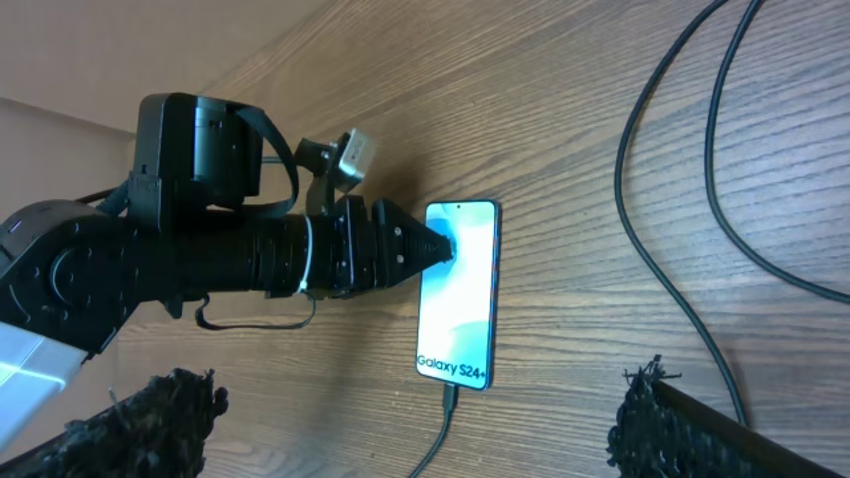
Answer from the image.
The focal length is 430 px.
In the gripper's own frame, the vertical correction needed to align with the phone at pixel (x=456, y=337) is 16.3 cm down.
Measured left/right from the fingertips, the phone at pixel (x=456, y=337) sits 2.9 cm to the right.
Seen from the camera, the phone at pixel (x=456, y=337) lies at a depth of 37.2 cm.
